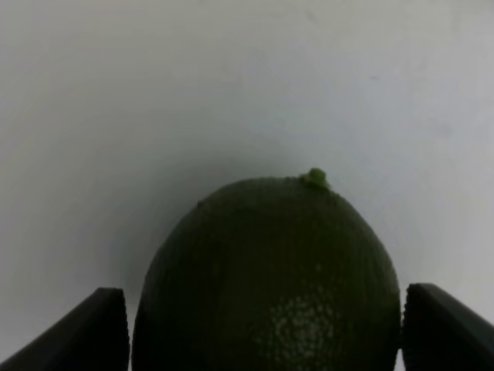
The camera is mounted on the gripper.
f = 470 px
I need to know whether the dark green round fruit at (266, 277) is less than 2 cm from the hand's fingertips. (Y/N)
N.
